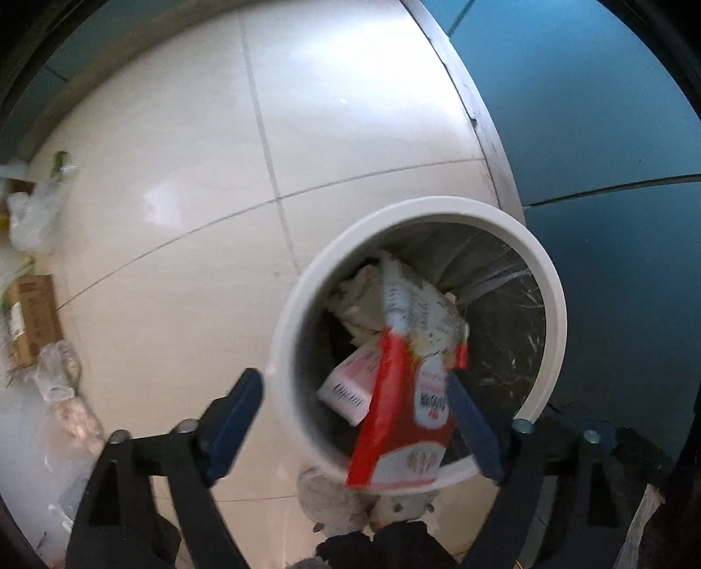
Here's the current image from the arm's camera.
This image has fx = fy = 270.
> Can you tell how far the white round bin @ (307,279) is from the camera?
0.188 metres.
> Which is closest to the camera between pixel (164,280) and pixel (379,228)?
Pixel (379,228).
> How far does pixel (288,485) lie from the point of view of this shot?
0.458 metres.
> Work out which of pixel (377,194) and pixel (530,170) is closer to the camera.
Pixel (530,170).
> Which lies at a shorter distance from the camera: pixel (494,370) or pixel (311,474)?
Pixel (494,370).
